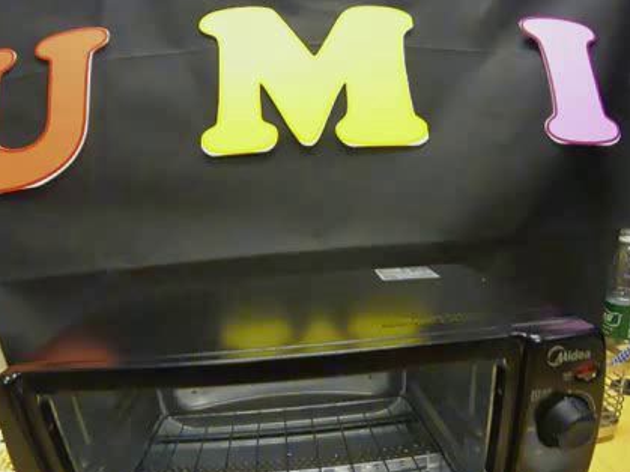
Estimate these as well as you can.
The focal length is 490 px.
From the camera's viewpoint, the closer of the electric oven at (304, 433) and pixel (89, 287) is the electric oven at (304, 433).
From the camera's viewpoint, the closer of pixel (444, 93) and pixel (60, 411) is pixel (60, 411).
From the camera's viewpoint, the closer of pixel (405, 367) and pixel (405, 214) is pixel (405, 367).
